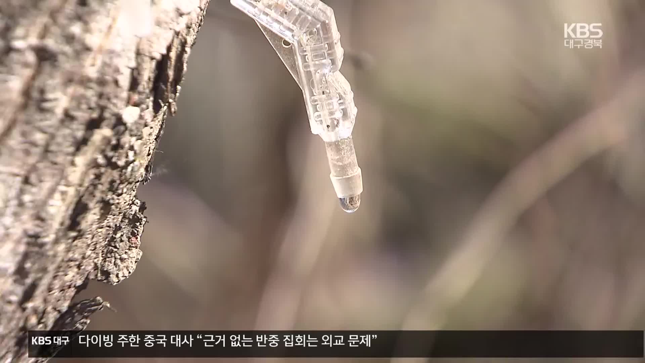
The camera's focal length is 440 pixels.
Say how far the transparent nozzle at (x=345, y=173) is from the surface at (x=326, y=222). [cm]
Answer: Approx. 4.8 centimetres
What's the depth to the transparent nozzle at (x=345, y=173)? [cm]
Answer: Approx. 11.6 centimetres
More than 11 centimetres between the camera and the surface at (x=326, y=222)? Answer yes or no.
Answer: Yes
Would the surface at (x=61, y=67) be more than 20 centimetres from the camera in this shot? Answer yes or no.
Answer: No
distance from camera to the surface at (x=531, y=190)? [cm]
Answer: Approx. 16.4 centimetres
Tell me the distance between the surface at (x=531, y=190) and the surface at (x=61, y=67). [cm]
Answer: Approx. 15.2 centimetres
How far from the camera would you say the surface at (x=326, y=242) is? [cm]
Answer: Approx. 16.2 centimetres
